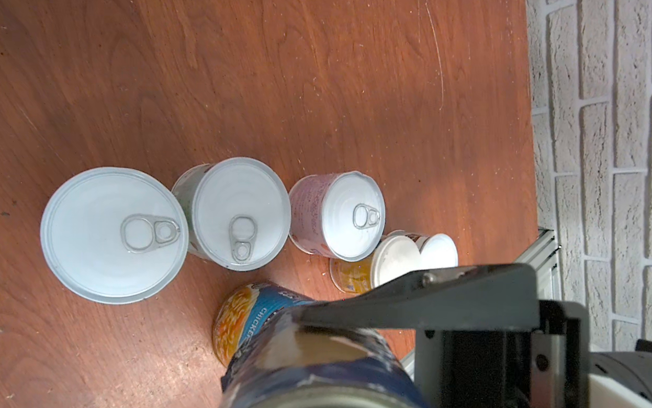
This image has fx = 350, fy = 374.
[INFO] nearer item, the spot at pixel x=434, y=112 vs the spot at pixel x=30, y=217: The spot at pixel x=30, y=217
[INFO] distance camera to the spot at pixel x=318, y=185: 315 millimetres
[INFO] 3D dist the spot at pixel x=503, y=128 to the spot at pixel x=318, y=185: 408 millimetres
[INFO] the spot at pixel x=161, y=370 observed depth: 274 millimetres
